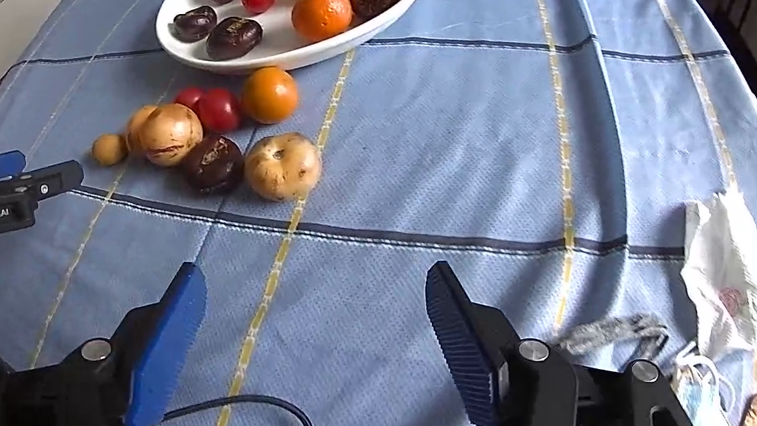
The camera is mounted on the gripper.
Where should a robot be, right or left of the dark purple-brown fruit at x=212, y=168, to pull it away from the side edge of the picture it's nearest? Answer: Right.
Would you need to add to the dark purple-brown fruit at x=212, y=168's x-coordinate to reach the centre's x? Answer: Yes.
